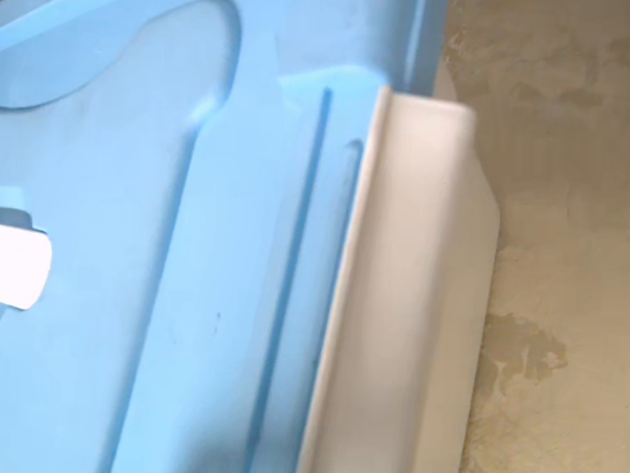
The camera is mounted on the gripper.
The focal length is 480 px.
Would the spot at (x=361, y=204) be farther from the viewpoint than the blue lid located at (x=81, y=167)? No
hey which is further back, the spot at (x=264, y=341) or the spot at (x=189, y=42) spot at (x=189, y=42)
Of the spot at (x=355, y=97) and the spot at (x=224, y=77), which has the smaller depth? spot at (x=355, y=97)
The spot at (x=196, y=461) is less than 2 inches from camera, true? No
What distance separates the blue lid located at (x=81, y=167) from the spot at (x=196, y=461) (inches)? 4
